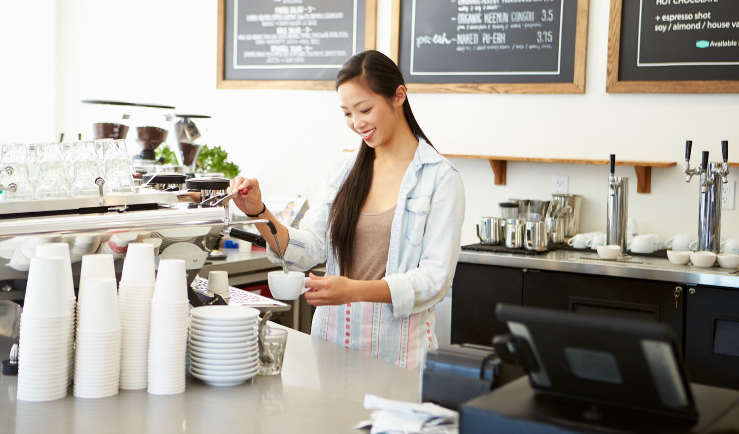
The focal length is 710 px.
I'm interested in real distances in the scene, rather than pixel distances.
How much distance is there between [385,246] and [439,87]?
1.80 m

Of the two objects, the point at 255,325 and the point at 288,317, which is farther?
the point at 288,317

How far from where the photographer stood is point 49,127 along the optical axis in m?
4.70

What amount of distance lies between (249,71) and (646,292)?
8.38 ft

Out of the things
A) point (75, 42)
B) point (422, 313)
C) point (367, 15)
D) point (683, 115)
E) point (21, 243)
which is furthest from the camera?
point (75, 42)

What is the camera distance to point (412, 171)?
2020 mm

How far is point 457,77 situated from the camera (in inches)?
142

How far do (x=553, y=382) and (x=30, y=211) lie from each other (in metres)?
1.21

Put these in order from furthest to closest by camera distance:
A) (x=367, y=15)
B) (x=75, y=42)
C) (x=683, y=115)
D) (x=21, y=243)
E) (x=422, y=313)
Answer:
(x=75, y=42), (x=367, y=15), (x=683, y=115), (x=422, y=313), (x=21, y=243)

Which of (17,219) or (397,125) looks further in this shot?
(397,125)

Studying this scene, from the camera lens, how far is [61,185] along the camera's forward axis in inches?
66.8

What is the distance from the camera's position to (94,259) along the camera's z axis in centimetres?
151

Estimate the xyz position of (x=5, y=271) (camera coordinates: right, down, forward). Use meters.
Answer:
(-0.79, 0.12, 1.54)

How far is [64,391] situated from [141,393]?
148 millimetres

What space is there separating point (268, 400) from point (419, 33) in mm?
2615

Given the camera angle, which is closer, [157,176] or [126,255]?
[126,255]

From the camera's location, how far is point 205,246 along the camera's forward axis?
176 cm

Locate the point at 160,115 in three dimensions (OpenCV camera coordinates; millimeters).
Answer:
(-1338, -653, 4574)

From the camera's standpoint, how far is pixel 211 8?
4.31 meters

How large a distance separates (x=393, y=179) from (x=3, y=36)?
11.0 feet

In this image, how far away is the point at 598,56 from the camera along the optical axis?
3.30m

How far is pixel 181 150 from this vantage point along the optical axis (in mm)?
3859

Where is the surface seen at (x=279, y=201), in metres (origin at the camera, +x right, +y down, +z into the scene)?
(-0.48, -0.08, 3.83)
